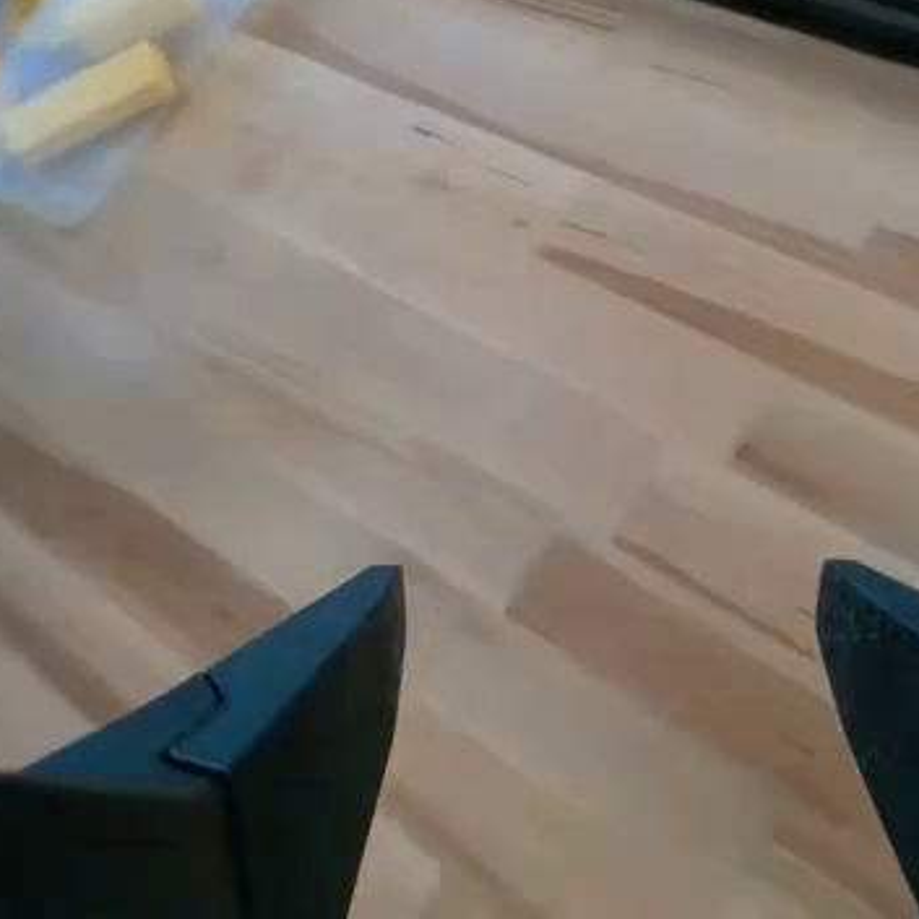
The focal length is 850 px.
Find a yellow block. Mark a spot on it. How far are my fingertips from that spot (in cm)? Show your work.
Where the fingertips would meet: at (623, 594), depth ≈ 10.9 cm
Yellow block: at (121, 87), depth ≈ 43.2 cm
Forward = object depth − fingertip depth = 43.2 − 10.9 = 32.3 cm
Right of the fingertips ≈ -22.8 cm
Down from the fingertips ≈ -20.7 cm
Total distance = √(forward² + right² + down²) = √(32.3² + (-22.8)² + (-20.7)²) = 44.6 cm
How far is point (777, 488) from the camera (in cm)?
31.4
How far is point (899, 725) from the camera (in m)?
0.085
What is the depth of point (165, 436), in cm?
38.7
